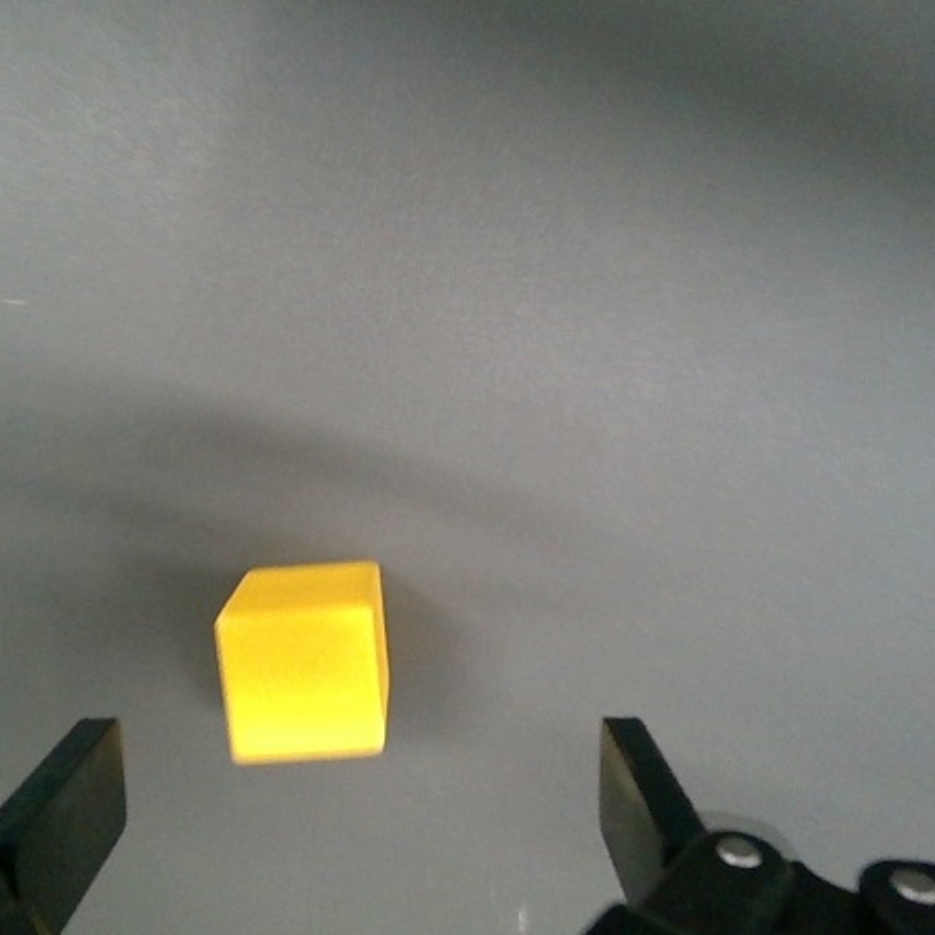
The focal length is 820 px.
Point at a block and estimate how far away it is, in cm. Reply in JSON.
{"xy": [301, 650], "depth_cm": 25.2}
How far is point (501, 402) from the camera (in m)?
0.29
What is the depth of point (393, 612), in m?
0.31
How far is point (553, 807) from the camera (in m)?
0.32
